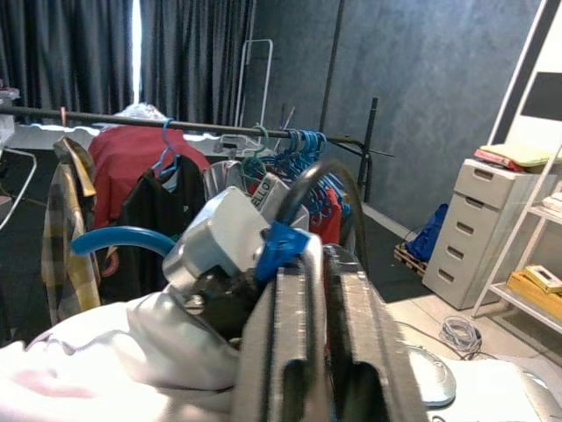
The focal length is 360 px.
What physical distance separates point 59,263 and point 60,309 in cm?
10.2

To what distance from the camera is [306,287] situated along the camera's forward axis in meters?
0.08

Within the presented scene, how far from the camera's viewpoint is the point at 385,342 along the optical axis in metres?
0.07

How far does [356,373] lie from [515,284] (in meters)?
1.55

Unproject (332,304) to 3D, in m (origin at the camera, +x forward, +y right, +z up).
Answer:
(0.078, 0.011, -0.021)

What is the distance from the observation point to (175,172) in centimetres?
85.2

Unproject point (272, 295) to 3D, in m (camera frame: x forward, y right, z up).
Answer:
(0.078, -0.002, -0.019)

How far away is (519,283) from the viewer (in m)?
1.32

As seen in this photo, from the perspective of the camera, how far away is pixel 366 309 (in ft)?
0.24

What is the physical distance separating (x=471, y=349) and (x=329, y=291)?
3.892ft

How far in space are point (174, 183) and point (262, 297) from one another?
82.2 cm

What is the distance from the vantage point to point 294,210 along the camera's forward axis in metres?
0.10

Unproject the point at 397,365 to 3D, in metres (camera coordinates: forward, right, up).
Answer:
(0.065, 0.021, -0.029)

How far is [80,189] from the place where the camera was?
758 millimetres

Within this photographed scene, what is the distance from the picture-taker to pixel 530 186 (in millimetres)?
1443

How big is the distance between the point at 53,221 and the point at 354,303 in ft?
2.92

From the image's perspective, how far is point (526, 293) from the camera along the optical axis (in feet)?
4.23

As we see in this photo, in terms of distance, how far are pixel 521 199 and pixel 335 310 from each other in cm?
167.7
